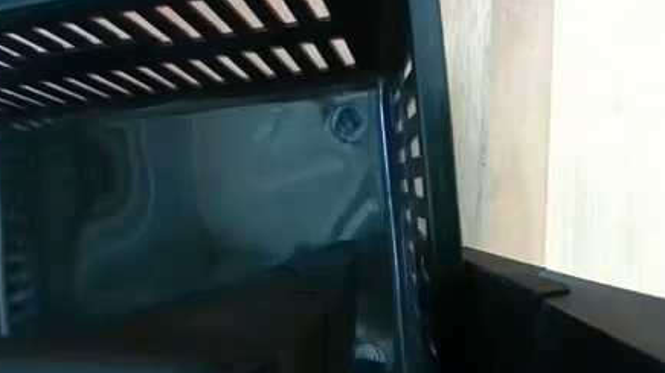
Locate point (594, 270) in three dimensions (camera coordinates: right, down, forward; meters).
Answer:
(0.131, 0.042, 0.243)

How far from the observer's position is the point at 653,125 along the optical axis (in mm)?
238

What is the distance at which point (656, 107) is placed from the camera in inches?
9.37

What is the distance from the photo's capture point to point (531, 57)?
0.260 m

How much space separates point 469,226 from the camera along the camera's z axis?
0.867ft

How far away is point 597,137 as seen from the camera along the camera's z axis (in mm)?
246

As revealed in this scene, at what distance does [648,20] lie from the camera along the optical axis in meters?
0.242

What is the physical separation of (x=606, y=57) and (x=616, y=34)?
1.3cm

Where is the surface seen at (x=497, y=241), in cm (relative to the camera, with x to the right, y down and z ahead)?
(8.7, 2.9, 25.8)

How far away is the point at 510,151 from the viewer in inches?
10.21

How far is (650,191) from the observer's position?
0.776ft

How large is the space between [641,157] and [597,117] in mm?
29

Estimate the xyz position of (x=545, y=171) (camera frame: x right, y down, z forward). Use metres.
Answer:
(0.111, -0.008, 0.253)

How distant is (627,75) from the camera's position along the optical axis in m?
0.243
